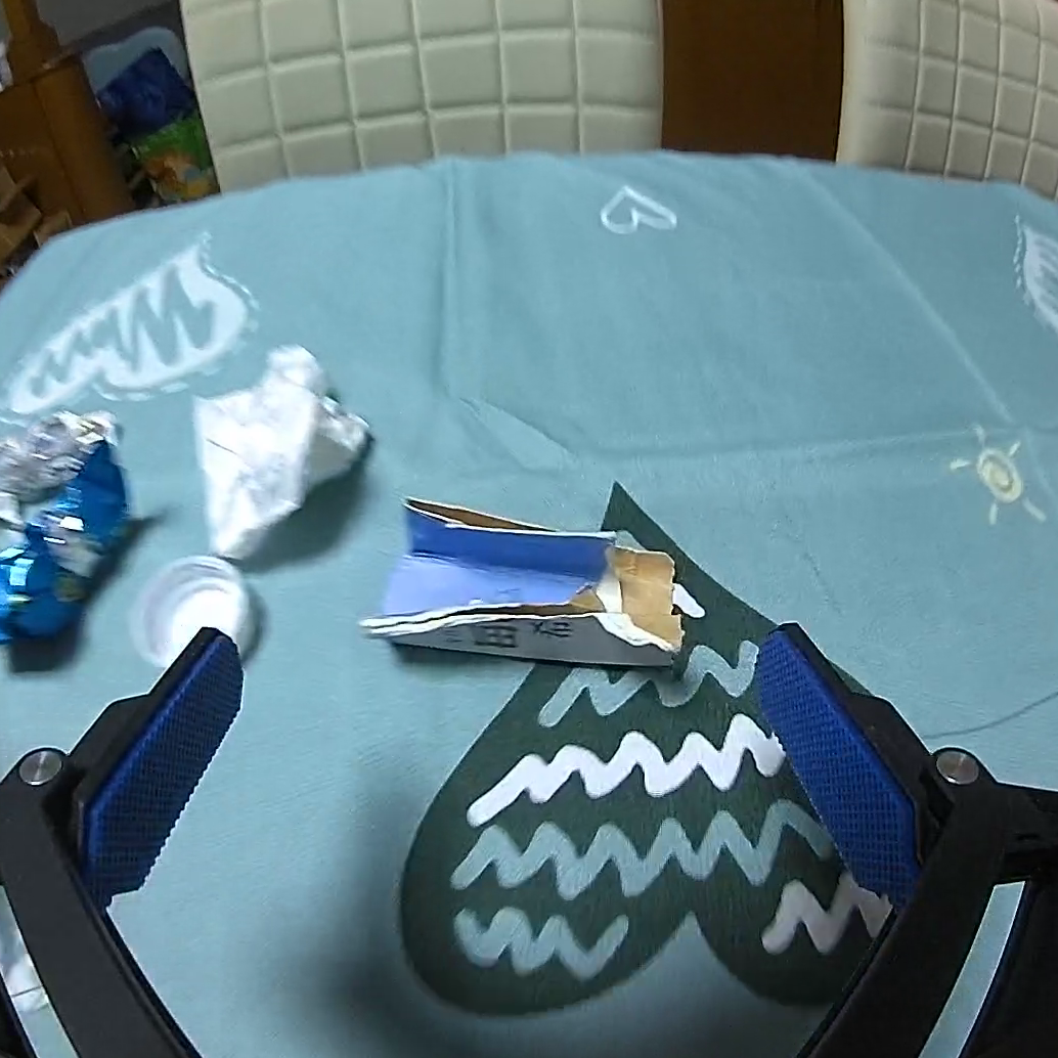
Is a finger opening of 2 cm wide enough for the torn blue carton near (478, 581)? (yes/no) no
For the cloth near (876, 405) to end up at the dark green heart near (518, 914), does it shift right or left? left
Moving the torn blue carton near (478, 581) horizontally to reach the cloth near (876, 405): right or left? right
Down or up in the picture: which way must the torn blue carton near (478, 581) go to end up at the cloth near (876, 405)? up
